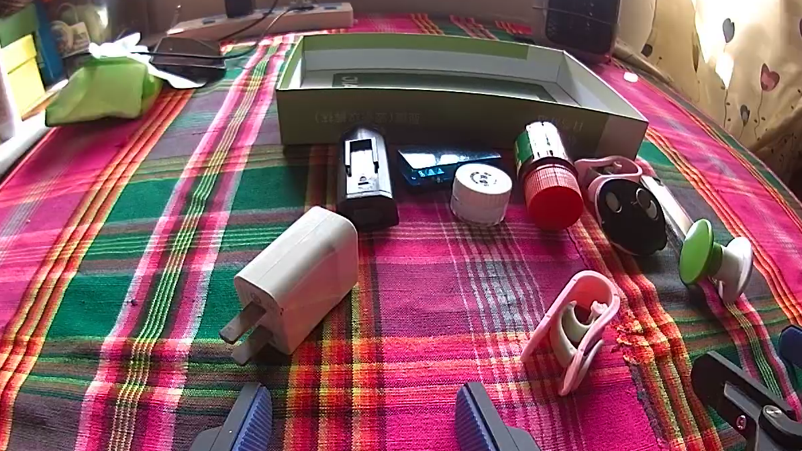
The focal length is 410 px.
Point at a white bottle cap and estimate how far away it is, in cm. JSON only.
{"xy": [480, 193], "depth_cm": 17.3}
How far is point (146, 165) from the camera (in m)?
0.229
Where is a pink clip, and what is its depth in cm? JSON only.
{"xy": [574, 326], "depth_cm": 13.0}
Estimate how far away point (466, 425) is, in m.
0.106
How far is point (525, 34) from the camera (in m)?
0.495
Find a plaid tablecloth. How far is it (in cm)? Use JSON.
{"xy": [94, 245], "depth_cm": 17.9}
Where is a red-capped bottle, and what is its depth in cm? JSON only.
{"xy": [548, 172], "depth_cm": 17.2}
